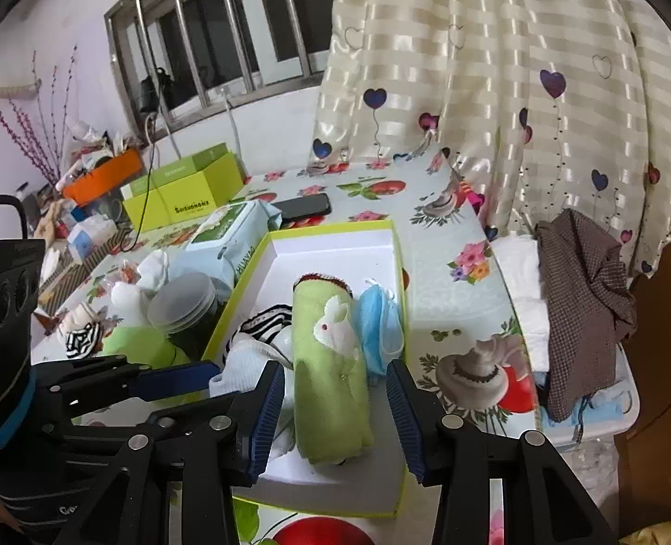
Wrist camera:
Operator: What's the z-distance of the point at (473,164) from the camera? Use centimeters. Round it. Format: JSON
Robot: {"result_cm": 54}
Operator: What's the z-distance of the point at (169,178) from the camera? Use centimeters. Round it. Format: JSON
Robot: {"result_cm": 50}
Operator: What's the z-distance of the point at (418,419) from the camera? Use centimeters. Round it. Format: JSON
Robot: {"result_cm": 8}
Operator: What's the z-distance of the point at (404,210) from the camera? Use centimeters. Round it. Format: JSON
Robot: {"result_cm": 40}
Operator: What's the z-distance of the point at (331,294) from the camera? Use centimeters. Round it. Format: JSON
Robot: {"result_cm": 17}
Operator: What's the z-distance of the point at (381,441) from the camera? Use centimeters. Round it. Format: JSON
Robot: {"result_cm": 16}
